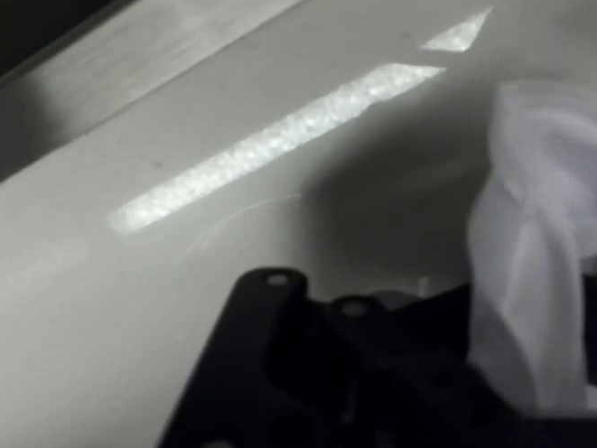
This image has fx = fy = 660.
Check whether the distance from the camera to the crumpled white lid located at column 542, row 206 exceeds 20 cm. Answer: Nope
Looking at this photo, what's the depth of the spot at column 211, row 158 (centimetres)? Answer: 14.9 cm
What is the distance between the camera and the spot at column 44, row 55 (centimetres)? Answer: 14.7 cm
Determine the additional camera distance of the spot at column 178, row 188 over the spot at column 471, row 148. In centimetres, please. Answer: 2.4 cm
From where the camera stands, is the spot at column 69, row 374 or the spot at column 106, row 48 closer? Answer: The spot at column 106, row 48
